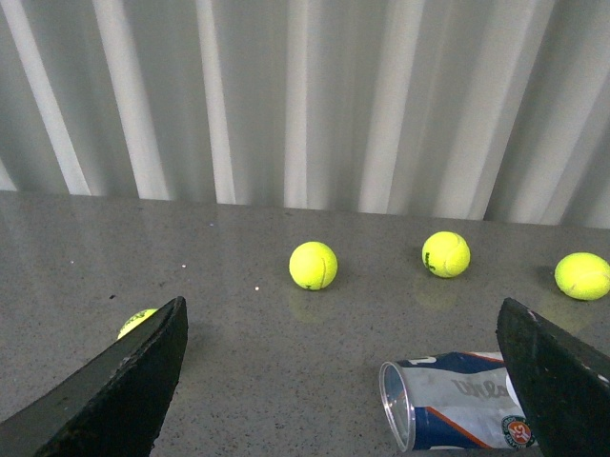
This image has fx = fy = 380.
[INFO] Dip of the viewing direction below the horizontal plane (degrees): 30°
